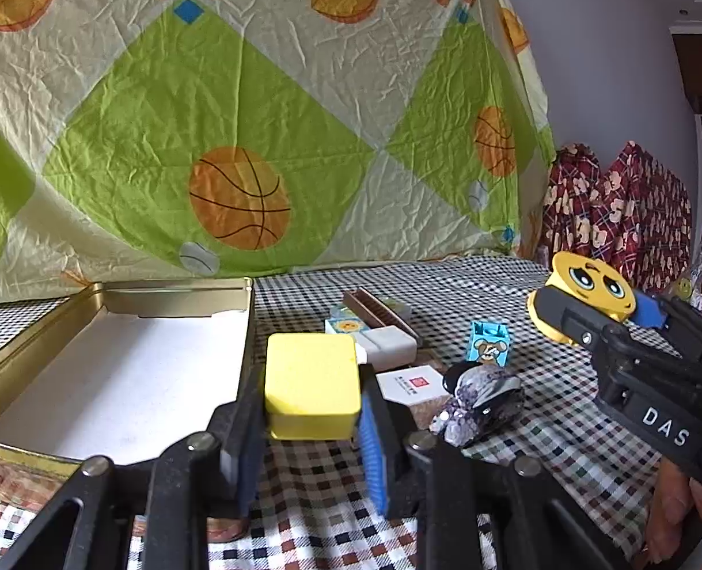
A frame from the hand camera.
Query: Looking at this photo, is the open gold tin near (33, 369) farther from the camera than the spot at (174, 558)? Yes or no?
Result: yes
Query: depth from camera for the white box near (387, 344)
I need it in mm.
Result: about 255mm
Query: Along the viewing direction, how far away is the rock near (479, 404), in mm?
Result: about 184mm
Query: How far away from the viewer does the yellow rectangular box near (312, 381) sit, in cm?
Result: about 10.2cm
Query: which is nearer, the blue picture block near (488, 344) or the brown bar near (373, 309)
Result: the blue picture block
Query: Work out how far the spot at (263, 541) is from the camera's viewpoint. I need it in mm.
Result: about 127mm
